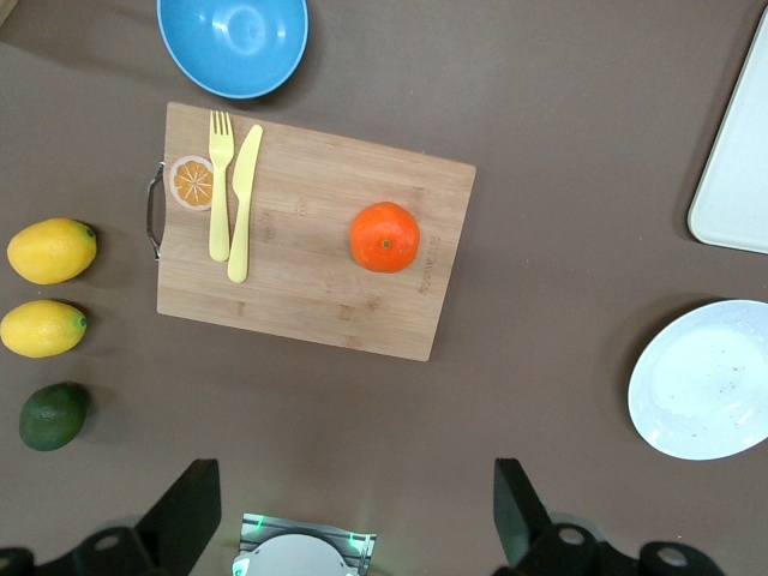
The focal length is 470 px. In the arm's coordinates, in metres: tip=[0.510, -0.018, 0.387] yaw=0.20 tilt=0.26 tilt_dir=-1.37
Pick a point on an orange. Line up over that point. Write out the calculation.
Orange: at (385, 234)
Going straight down, the gripper lands at: (375, 244)
Gap right in the image ≈ 0.010 m
Gap up in the image ≈ 0.010 m
Image right, in the arm's axes = (cos(yaw), sin(yaw)) = (cos(0.20), sin(0.20)) = (0.980, 0.199)
Image up, in the arm's axes = (-sin(yaw), cos(yaw)) = (-0.199, 0.980)
Move = gap right × image right + gap up × image up = 0.010 × (0.980, 0.199) + 0.010 × (-0.199, 0.980) = (0.008, 0.012) m
New position = tip + move = (0.510, -0.018) + (0.008, 0.012) = (0.518, -0.006) m
Distance to move = √(0.008² + 0.012²) = 0.014 m
Lined up before the move (within 0.02 m)? 0.014 < 0.02, so yes
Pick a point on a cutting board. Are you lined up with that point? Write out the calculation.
Cutting board: at (305, 291)
Going straight down, the gripper lands at: (375, 244)
Gap right in the image ≈ -0.085 m
Gap up in the image ≈ -0.068 m
Image right, in the arm's axes = (cos(yaw), sin(yaw)) = (cos(0.20), sin(0.20)) = (0.980, 0.199)
Image up, in the arm's axes = (-sin(yaw), cos(yaw)) = (-0.199, 0.980)
Move = gap right × image right + gap up × image up = -0.085 × (0.980, 0.199) + (-0.068) × (-0.199, 0.980) = (-0.070, -0.084) m
New position = tip + move = (0.510, -0.018) + (-0.070, -0.084) = (0.440, -0.102) m
Distance to move = √((-0.070)² + (-0.084)²) = 0.109 m
Lined up (within 0.02 m)? 0.109 ≥ 0.02, so no
